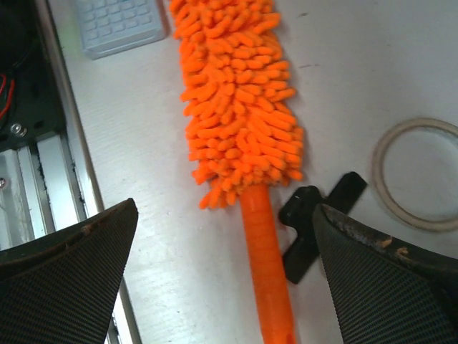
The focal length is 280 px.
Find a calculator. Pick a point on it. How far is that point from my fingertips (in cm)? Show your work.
Where the fingertips would meet: at (225, 208), depth: about 14.9 cm
Calculator: at (115, 26), depth: about 26.5 cm
Ahead = object depth - fingertip depth = 26.5 - 14.9 = 11.6 cm
Right of the fingertips: about -10.5 cm
Down from the fingertips: about -15.7 cm
Distance = sqrt(ahead^2 + right^2 + down^2) = sqrt(11.6^2 + (-10.5)^2 + (-15.7)^2) = 22.2 cm
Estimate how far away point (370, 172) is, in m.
0.238
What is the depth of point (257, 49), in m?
0.227
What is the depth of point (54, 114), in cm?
25.4
